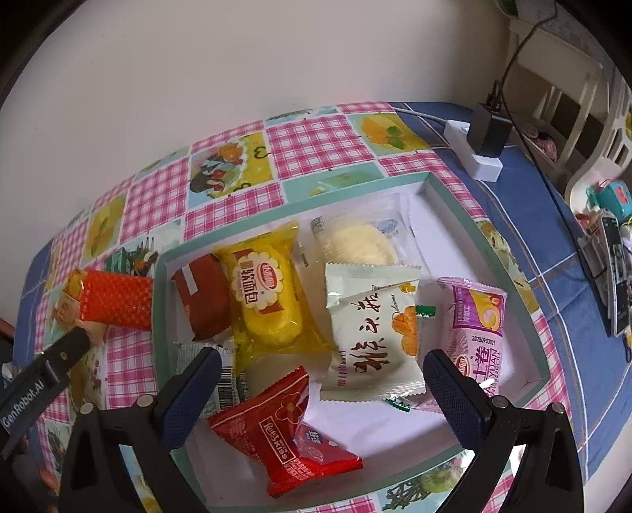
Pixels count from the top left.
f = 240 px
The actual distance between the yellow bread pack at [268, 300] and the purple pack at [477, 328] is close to 6 inches.
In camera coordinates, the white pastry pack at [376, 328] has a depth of 5 inches.
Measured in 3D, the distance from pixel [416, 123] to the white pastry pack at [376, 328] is 14 inches.
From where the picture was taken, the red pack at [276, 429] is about 4 inches away.
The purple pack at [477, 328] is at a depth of 5 inches.
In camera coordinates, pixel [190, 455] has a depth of 5 inches.
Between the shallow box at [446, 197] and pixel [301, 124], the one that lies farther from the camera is pixel [301, 124].
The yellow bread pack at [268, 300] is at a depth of 6 inches.
